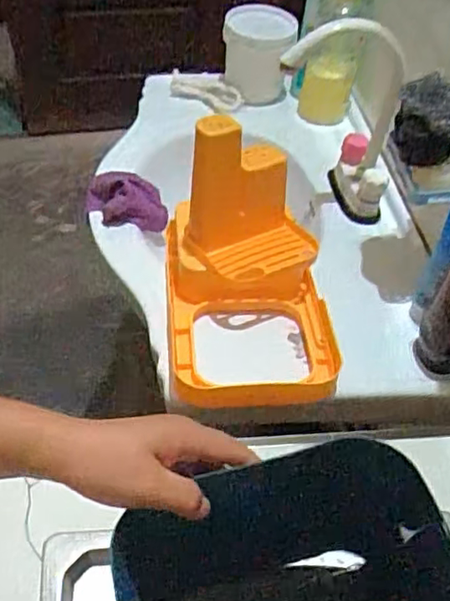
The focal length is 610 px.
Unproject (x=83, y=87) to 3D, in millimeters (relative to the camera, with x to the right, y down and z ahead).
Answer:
(-558, -796, 2499)

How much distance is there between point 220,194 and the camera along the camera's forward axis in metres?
0.780

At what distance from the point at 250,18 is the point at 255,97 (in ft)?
0.421

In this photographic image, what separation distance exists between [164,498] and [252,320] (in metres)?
0.473

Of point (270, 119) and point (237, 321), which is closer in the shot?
point (237, 321)

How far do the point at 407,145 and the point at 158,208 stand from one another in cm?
39.1

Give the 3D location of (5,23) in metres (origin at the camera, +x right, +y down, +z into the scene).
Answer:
(-0.795, -0.964, 2.335)

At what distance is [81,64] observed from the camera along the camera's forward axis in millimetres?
2406

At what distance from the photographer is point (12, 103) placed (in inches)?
104.44

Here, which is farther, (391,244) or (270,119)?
(270,119)

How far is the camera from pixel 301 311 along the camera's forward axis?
81.5 cm

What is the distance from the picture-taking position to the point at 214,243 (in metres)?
0.818

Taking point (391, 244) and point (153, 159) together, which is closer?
point (391, 244)

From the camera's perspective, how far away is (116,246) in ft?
3.137

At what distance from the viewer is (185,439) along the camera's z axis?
36.6 centimetres

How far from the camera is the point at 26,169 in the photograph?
2333 mm

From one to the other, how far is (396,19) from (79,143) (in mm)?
1692

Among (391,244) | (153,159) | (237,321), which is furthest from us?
(153,159)

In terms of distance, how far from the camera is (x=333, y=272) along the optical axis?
91.6 centimetres

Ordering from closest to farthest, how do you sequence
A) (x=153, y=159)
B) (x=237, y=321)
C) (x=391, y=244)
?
(x=237, y=321) < (x=391, y=244) < (x=153, y=159)

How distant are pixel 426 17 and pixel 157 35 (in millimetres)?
1243

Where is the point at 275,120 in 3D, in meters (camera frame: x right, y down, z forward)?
(0.089, -0.313, 1.179)

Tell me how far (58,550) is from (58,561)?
0.011 metres
